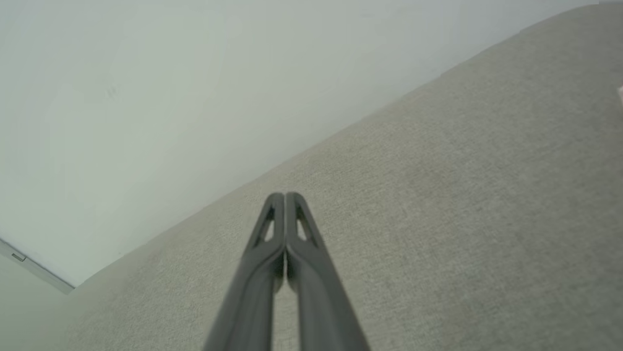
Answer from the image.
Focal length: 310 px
Q: If you measured from the camera, would pixel (146, 64) or pixel (161, 161) be closer?
A: Pixel (146, 64)
Q: Under 100 cm from the camera, pixel (167, 177)? Write 1 for yes and 0 for no.
A: 1
Q: When you look at this picture and think about how far things are from the camera, which would you say is nearer, pixel (126, 137) or pixel (515, 120)?
A: Pixel (515, 120)
Q: What's the 3D distance pixel (335, 54) to pixel (515, 120)? [cm]
A: Approximately 38.1 cm
